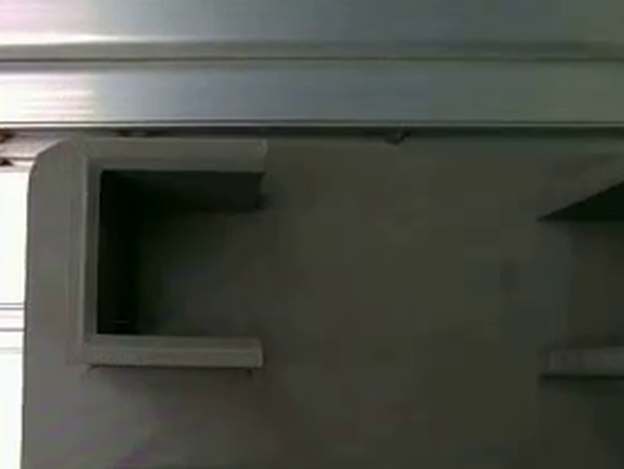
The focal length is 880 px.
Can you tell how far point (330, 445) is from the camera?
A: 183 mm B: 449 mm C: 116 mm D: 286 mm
A: 183 mm

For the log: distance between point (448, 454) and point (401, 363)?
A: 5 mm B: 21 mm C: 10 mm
B: 21 mm

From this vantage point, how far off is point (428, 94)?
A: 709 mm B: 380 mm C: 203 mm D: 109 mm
C: 203 mm

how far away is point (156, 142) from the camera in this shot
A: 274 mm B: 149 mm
B: 149 mm

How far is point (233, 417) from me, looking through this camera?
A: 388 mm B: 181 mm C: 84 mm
B: 181 mm

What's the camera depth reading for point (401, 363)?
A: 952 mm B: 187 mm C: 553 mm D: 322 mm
B: 187 mm

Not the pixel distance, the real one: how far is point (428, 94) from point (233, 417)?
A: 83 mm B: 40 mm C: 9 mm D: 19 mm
A: 83 mm

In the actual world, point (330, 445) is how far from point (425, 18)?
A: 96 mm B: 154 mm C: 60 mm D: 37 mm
A: 96 mm

